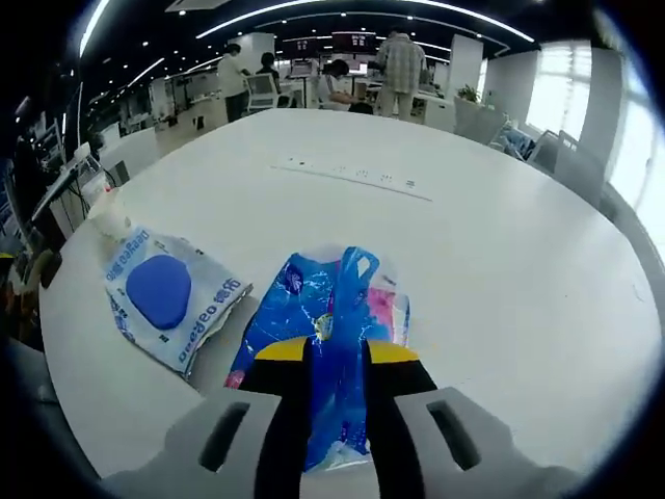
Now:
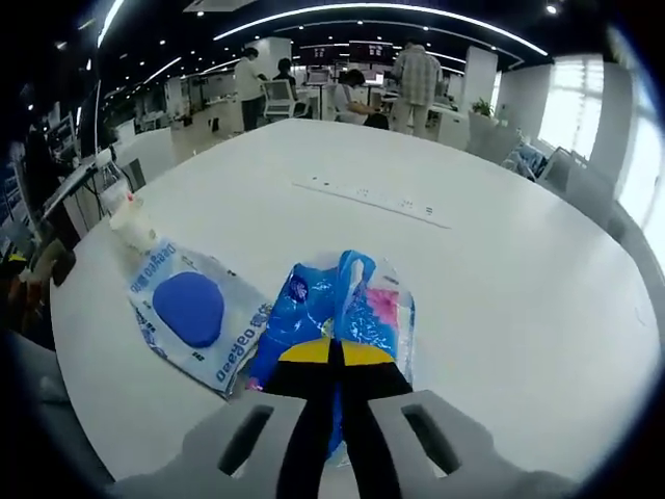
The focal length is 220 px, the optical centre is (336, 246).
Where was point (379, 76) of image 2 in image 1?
[363, 66]
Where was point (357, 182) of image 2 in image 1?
[335, 160]
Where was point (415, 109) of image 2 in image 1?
[399, 97]
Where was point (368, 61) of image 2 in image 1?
[351, 52]
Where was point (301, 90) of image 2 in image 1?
[285, 84]
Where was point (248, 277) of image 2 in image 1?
[218, 255]
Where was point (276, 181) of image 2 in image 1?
[253, 164]
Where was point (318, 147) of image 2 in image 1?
[297, 131]
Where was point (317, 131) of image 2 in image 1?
[301, 118]
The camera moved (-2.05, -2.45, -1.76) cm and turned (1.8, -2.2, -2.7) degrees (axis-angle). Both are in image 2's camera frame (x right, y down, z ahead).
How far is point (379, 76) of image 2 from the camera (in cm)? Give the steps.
Match in image 1: (363, 66)
Lens distortion: too large to triangulate
Depth by eye ≈ 232.1 cm
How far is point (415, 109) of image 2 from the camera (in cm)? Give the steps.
Match in image 1: (399, 97)
Lens distortion: too large to triangulate
Depth by eye ≈ 209.1 cm
